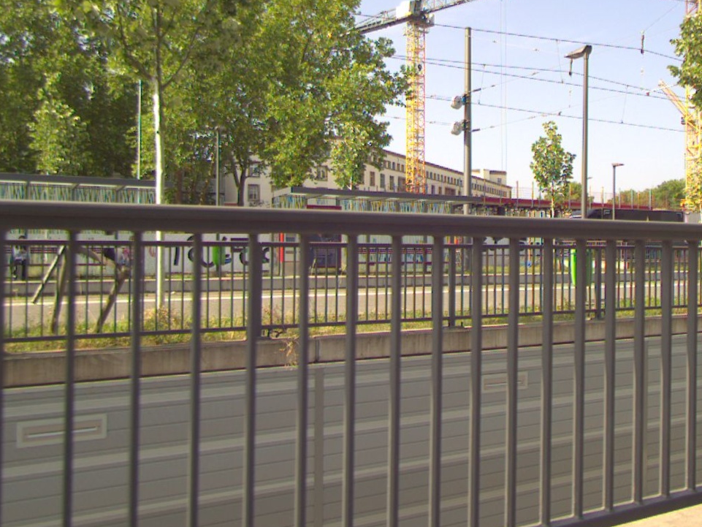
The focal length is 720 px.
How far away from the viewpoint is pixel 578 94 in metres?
13.1

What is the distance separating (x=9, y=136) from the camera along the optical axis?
4760 cm

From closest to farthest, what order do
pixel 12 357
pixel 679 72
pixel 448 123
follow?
pixel 12 357, pixel 679 72, pixel 448 123

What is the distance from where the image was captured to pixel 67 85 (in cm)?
4698

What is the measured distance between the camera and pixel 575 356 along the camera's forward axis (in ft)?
31.1

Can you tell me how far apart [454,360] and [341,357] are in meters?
1.51

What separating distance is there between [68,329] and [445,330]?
4.13 metres

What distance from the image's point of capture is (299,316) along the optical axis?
8058 mm

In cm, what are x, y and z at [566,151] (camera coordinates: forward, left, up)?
(3083, -948, 471)

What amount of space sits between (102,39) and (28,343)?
323 centimetres

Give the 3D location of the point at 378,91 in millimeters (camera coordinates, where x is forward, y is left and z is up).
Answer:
(39974, -1615, 9246)

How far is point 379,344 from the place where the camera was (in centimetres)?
826

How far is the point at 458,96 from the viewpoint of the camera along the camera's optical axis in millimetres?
28468

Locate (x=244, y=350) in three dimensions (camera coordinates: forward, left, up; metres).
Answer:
(7.54, 1.08, -0.85)

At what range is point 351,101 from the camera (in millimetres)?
39416

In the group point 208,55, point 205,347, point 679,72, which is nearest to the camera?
point 205,347

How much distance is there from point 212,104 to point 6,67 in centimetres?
1834

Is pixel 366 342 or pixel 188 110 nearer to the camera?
pixel 366 342

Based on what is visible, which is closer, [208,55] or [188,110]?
[208,55]

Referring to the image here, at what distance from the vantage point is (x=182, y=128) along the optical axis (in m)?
38.8

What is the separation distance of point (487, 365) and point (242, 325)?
3.01 m

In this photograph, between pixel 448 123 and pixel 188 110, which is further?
pixel 188 110

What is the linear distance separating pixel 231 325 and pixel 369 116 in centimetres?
3553
